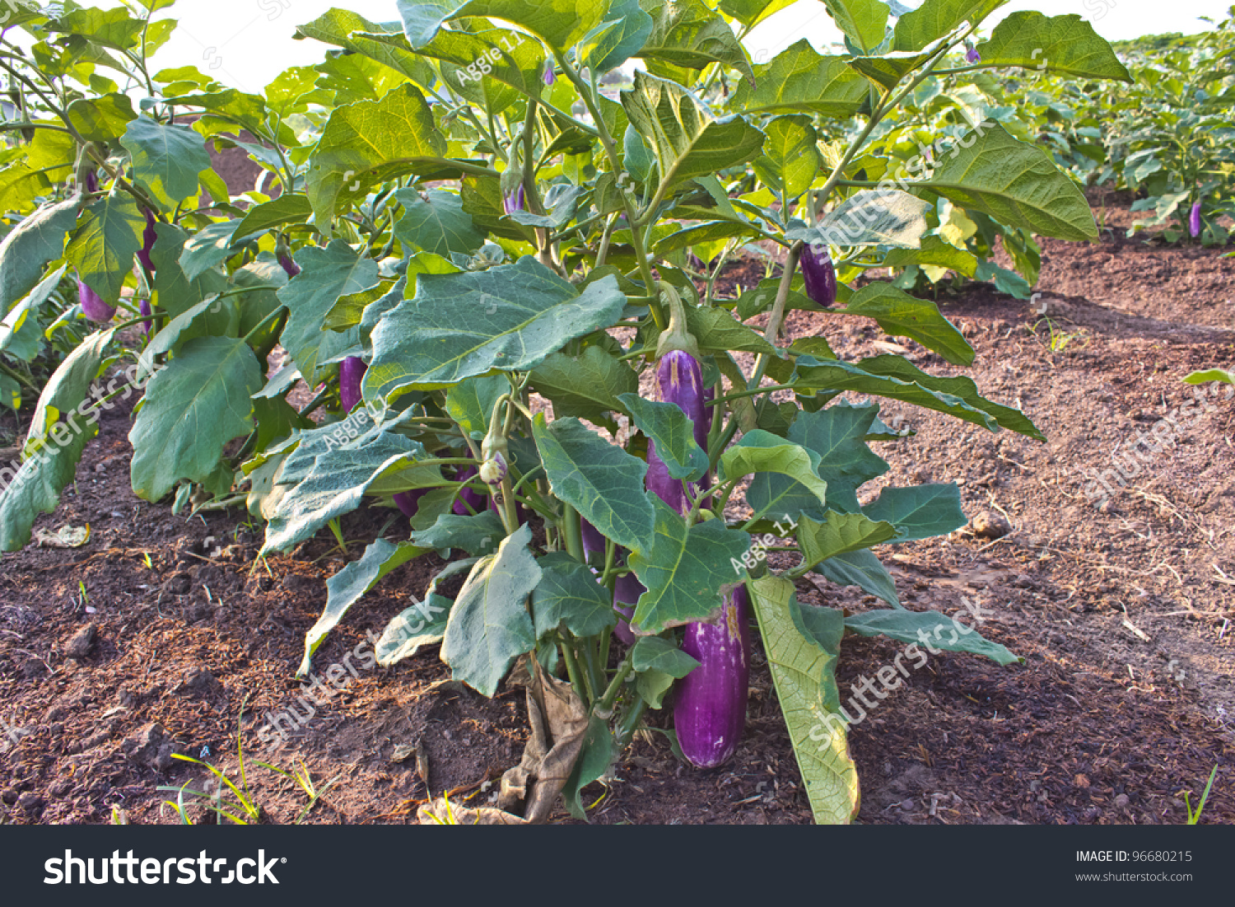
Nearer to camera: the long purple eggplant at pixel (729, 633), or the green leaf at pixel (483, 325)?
The green leaf.
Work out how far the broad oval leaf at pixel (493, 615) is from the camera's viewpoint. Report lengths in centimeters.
64.1 centimeters.
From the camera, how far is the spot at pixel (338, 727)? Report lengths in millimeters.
879 millimeters.
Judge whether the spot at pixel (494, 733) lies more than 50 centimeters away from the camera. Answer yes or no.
Yes.
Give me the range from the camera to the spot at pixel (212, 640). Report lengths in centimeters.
101.2 centimeters.
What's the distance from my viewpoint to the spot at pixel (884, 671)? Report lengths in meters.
0.901 meters.
